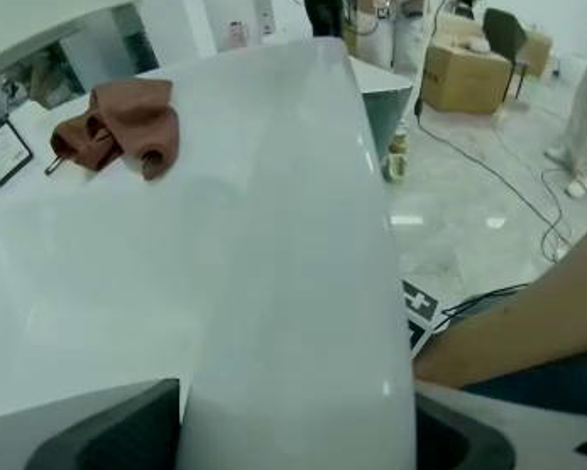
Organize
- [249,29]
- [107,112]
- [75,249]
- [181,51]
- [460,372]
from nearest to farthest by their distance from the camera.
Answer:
[75,249] < [107,112] < [460,372] < [181,51] < [249,29]

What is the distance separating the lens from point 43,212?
0.153 m

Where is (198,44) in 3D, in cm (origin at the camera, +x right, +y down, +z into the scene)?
(-37.6, -79.7, 90.0)

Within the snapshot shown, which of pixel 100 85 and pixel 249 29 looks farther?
pixel 249 29

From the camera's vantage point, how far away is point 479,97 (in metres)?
1.641

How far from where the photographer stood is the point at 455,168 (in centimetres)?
130.9

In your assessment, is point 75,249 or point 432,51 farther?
point 432,51

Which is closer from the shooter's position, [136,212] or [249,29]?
[136,212]

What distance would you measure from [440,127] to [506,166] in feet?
1.661

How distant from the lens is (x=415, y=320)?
0.227 meters

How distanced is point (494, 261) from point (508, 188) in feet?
1.878

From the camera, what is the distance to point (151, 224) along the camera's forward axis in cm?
13.4

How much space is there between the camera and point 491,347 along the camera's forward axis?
0.578 feet

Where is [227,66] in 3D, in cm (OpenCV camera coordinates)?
(-6.3, -16.8, 22.7)

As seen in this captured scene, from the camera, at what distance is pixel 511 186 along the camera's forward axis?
1206 millimetres

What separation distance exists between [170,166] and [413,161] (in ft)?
4.802

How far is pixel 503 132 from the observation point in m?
1.574

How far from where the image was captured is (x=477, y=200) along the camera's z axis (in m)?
1.148

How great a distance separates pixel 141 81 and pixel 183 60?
3.196 feet

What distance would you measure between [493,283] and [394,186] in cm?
62.3

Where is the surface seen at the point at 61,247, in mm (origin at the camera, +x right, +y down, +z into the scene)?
(-157, 5, 136)

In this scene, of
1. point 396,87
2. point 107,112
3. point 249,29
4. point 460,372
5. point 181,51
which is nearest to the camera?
point 107,112

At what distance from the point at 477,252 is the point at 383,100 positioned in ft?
2.696
